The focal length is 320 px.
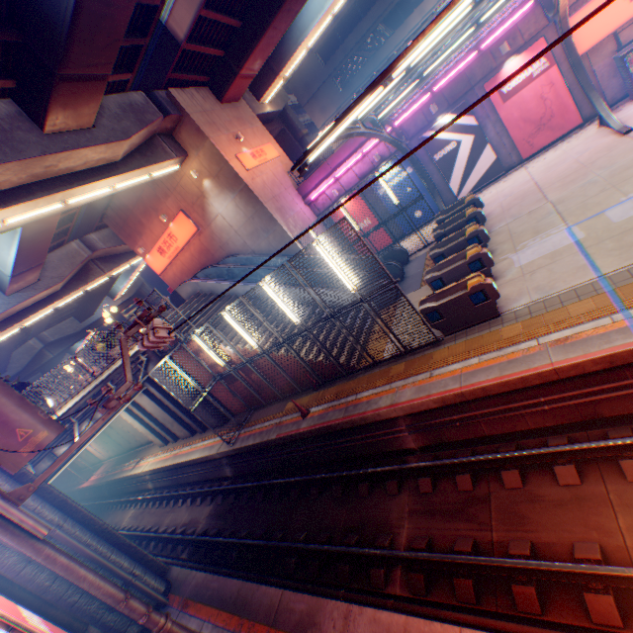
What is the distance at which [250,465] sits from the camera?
14.1 metres

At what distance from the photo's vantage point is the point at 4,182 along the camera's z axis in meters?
11.0

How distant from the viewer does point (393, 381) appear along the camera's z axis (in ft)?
32.8

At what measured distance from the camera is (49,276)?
22.3 m

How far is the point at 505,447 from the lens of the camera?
7168 millimetres

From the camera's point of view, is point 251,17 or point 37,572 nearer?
point 37,572

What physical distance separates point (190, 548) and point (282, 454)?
5116 mm

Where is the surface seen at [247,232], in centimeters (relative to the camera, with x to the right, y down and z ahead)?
(-444, -539, 2042)

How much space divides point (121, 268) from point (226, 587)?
27606mm

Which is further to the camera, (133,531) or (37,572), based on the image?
(133,531)

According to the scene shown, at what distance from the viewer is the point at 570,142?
1506cm

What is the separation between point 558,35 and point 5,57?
20580 millimetres

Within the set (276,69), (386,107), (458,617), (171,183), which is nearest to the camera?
(458,617)

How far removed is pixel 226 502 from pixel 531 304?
45.0 ft

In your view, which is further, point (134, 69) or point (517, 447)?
point (134, 69)

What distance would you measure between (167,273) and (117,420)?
12316 millimetres

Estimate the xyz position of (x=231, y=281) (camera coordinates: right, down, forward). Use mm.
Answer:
(-4734, -1966, 17719)

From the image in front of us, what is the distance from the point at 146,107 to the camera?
15.8 metres

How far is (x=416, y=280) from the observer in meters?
14.8

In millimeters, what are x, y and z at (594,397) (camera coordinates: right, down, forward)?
(5660, 1639, 6434)

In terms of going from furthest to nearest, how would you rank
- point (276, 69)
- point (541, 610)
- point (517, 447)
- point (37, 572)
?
point (276, 69), point (37, 572), point (517, 447), point (541, 610)

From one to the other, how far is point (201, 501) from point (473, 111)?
78.0ft

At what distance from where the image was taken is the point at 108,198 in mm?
22938
